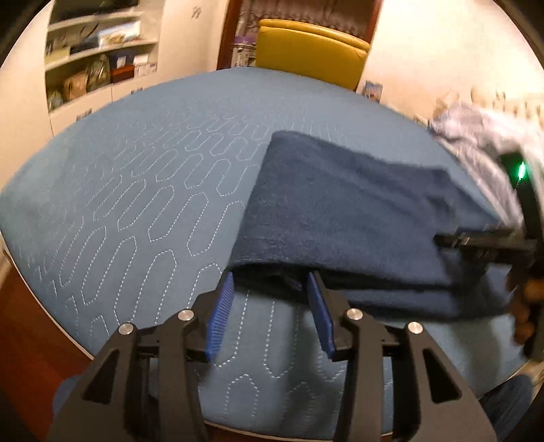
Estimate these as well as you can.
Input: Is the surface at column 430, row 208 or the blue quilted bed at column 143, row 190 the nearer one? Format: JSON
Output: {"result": "blue quilted bed at column 143, row 190"}
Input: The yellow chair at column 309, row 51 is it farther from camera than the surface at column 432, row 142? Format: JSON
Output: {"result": true}
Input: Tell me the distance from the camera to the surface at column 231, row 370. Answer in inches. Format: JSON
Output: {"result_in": 3.6}
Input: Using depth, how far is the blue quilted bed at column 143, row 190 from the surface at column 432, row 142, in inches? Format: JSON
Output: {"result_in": 46.3}
